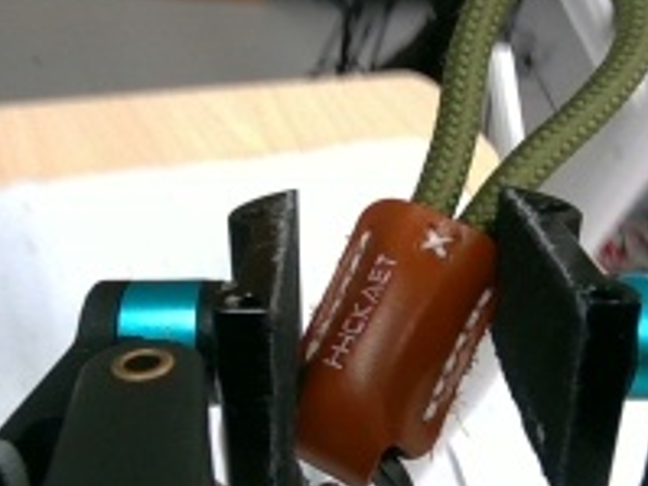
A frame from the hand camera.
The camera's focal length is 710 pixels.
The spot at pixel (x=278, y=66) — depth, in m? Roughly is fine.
It's about 1.79 m away.

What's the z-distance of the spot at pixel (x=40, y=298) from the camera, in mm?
Maybe 304 mm.

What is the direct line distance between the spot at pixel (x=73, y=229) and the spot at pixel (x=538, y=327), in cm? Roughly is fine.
Best guess: 28 cm.

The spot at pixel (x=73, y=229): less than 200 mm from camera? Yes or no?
no

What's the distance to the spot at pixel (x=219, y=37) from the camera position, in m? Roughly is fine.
I'd say 1.82 m.

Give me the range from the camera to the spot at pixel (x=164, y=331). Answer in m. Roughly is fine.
I'd estimate 0.09 m.

